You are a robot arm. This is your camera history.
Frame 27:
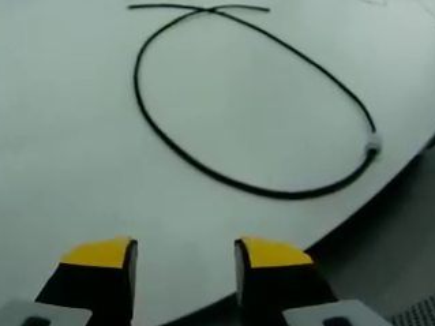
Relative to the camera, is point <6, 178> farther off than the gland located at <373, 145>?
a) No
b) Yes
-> a
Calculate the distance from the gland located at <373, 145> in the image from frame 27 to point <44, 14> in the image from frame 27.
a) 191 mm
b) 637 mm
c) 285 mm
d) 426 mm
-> b
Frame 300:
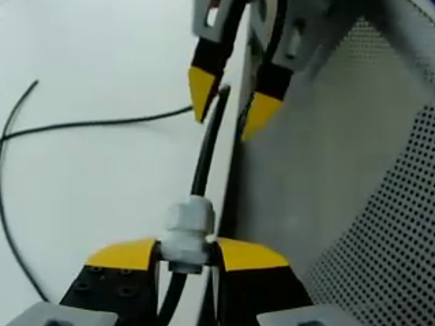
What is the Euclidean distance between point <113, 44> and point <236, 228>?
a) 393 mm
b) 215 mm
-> a
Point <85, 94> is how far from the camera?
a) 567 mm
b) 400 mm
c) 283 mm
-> b
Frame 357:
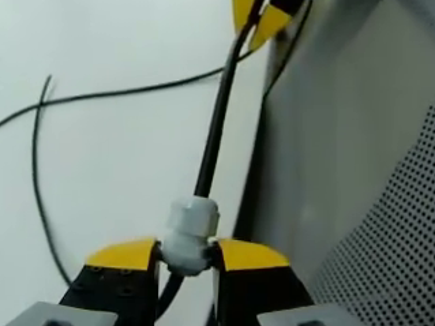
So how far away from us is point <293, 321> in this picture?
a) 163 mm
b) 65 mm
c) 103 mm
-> b
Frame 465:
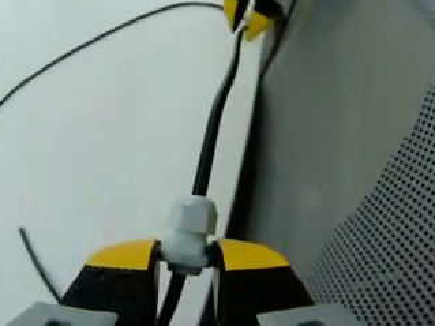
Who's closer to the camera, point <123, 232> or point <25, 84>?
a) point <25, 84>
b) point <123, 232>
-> b
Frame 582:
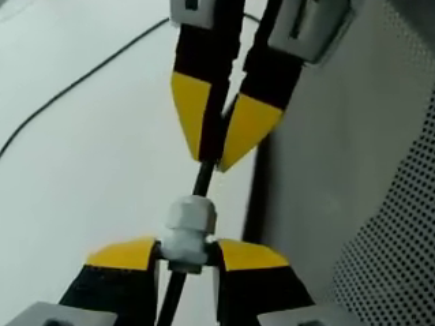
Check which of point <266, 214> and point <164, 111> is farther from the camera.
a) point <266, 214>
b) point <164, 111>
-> b
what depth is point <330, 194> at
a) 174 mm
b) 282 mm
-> b
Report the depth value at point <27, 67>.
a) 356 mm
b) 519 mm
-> b
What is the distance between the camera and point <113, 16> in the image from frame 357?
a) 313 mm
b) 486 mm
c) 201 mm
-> b
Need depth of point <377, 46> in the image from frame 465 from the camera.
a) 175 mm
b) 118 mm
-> a
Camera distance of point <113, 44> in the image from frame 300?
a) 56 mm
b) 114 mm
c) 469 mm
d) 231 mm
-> c
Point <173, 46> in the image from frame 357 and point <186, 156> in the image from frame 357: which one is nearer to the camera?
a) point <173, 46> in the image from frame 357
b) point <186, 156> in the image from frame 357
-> b
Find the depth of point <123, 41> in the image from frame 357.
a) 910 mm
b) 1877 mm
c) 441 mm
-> c
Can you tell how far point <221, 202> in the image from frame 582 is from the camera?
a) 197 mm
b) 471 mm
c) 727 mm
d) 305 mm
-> d
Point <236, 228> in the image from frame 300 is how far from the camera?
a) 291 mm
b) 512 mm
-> a
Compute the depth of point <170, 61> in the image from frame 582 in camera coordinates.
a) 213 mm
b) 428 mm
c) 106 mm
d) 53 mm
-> b
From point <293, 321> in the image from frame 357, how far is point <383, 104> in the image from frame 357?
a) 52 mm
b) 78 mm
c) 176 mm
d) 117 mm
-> c
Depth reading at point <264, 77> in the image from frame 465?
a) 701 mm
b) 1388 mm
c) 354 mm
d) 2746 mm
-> c
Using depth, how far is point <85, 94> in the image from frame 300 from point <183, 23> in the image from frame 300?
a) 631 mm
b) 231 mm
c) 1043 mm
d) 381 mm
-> b
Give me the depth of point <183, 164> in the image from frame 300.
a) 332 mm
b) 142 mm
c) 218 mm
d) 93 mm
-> a
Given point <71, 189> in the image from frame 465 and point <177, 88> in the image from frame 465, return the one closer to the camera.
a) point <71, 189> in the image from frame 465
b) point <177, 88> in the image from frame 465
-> a
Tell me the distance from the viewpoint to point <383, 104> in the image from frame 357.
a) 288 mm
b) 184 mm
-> b
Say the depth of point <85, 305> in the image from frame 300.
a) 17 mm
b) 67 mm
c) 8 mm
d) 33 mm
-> b
